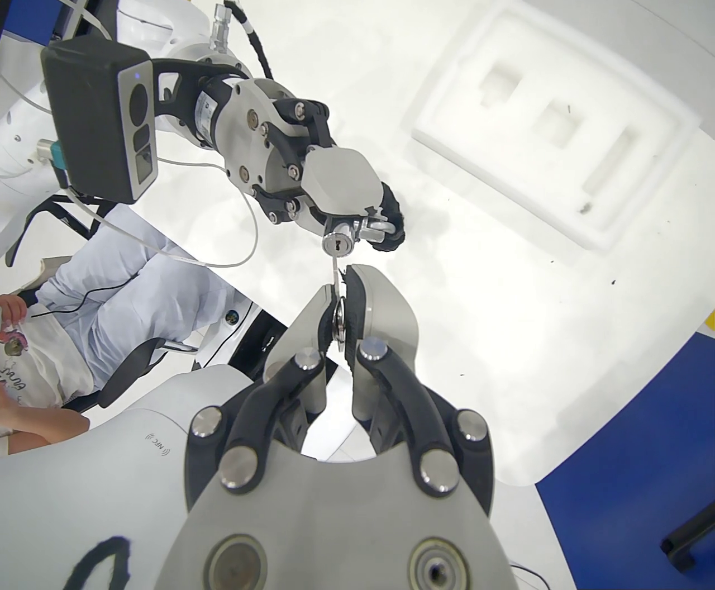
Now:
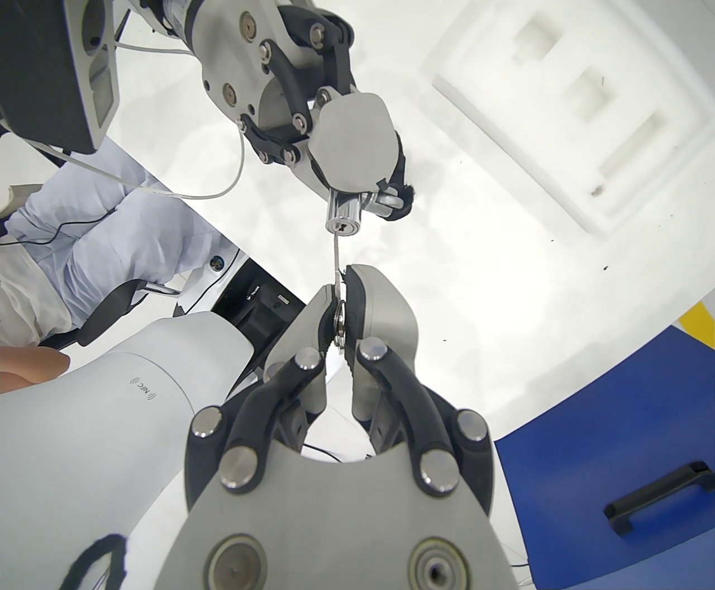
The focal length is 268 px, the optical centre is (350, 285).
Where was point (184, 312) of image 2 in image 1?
[201, 366]
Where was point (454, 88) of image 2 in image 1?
[431, 136]
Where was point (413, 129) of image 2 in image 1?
[400, 176]
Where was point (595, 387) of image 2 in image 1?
[630, 410]
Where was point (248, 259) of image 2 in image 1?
[261, 311]
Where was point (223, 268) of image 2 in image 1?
[237, 321]
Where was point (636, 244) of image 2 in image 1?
[639, 254]
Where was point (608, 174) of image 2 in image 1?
[593, 191]
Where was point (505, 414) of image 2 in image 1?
[541, 451]
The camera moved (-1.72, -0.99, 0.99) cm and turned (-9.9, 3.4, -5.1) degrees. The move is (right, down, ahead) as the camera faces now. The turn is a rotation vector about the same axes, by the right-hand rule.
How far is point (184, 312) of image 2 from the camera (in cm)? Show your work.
Match in image 1: (201, 366)
Lens distortion: small
Corrected for the turn = (201, 366) rotated by (9.9, -3.4, 5.1) degrees = (180, 305)
Shift in y = 305 - 312 = -7 px, too small to triangulate
Depth: about 89.0 cm
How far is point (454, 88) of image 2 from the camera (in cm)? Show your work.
Match in image 1: (431, 136)
Lens distortion: too large to triangulate
Depth: about 31.0 cm
